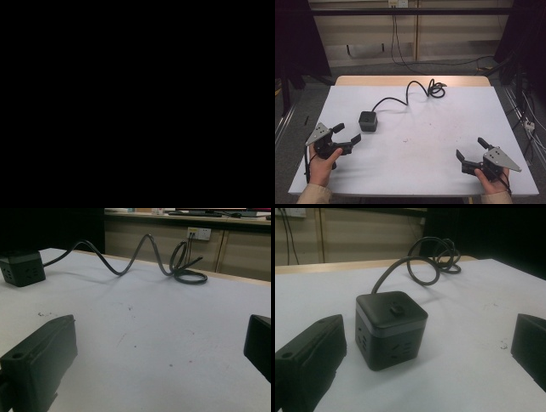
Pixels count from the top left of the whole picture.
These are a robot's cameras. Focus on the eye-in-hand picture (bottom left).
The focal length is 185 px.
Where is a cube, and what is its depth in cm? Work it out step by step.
Location: (21, 268)
Endpoints: (3, 273), (42, 260)
Size in the image = √((42 - 3)² + (273 - 260)²) = 41 px
True size ≈ 7.5 cm
Distance from the camera = focal length × true size / size in the image = 185 × 7.5 / 41 = 33.8 cm
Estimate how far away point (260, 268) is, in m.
1.29
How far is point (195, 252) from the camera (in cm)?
144.6
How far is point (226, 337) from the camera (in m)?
0.23
